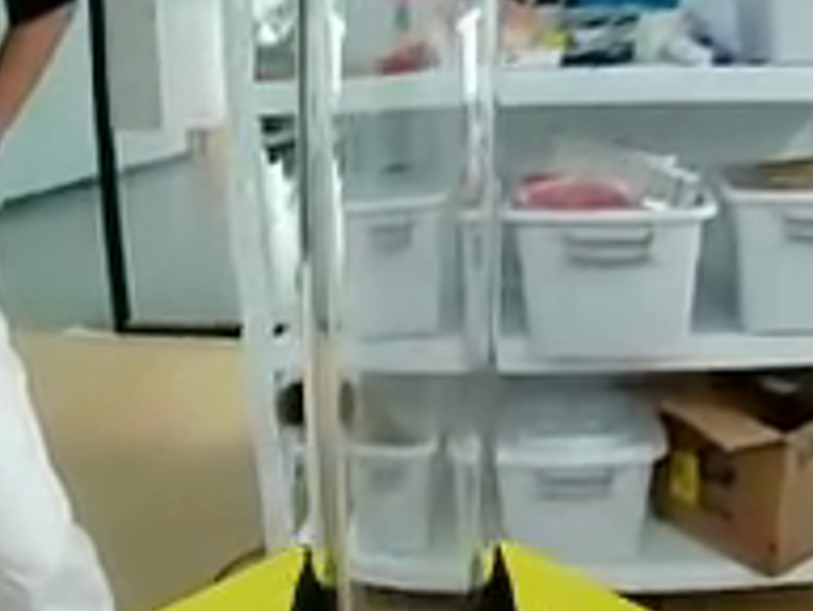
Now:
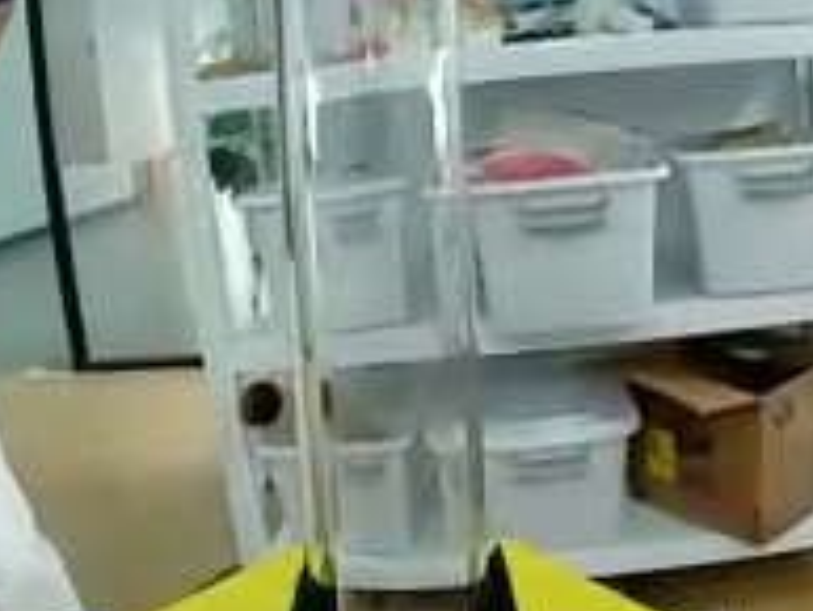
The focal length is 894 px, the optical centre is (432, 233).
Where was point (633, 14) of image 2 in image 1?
[693, 44]
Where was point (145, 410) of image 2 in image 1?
[183, 379]
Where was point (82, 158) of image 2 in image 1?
[135, 120]
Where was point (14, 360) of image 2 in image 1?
[56, 317]
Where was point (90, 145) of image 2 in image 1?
[144, 107]
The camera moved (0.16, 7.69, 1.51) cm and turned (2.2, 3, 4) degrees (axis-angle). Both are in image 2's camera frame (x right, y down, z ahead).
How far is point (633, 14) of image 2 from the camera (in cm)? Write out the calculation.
Match in image 1: (693, 44)
Lens distortion: too large to triangulate
Estimated depth ~ 134.2 cm
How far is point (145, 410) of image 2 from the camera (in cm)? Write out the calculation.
Match in image 1: (183, 379)
Lens distortion: too large to triangulate
Estimated depth ~ 286.4 cm
